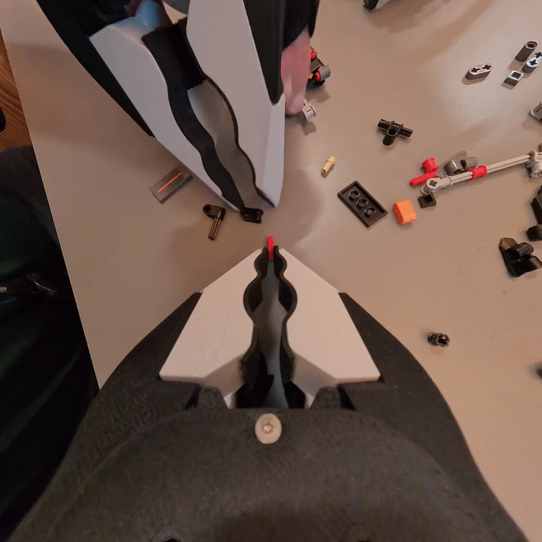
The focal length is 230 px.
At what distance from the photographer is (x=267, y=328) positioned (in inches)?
5.73

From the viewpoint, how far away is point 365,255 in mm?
147

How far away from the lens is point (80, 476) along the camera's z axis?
0.149 ft

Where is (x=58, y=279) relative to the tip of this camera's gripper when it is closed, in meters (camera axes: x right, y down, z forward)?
(-0.180, 0.022, 0.040)

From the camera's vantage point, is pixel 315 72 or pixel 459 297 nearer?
pixel 459 297

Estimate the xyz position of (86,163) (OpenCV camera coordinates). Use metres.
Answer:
(-0.165, -0.095, 0.203)

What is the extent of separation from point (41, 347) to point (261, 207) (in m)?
0.197

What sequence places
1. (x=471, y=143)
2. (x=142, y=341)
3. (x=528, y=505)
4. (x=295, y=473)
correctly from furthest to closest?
(x=471, y=143) → (x=528, y=505) → (x=142, y=341) → (x=295, y=473)

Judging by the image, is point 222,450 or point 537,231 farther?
point 537,231

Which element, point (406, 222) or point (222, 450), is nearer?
point (222, 450)

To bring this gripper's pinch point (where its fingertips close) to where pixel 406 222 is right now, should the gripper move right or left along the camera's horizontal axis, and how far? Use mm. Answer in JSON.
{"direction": "right", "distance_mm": 88}

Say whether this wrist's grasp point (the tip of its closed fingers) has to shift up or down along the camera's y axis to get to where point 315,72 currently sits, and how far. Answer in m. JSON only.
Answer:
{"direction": "up", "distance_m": 0.137}

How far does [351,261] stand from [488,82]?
16.6 cm

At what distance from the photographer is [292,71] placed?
0.122 metres

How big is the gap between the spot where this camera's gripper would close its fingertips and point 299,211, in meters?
0.035

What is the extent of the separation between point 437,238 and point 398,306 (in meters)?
0.051

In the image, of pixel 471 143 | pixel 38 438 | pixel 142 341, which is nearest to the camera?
pixel 142 341

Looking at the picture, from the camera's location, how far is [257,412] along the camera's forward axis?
0.171 feet

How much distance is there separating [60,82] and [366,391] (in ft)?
1.231

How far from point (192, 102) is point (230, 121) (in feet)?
0.250

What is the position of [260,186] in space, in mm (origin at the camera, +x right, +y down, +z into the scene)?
(-6, -50, 133)

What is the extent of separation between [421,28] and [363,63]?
54 millimetres

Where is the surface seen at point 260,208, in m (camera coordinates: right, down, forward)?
(-0.008, -0.046, 0.167)

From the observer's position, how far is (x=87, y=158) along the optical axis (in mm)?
204

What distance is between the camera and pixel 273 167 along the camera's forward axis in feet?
0.414

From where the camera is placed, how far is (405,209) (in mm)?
143

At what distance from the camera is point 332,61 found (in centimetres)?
18.9
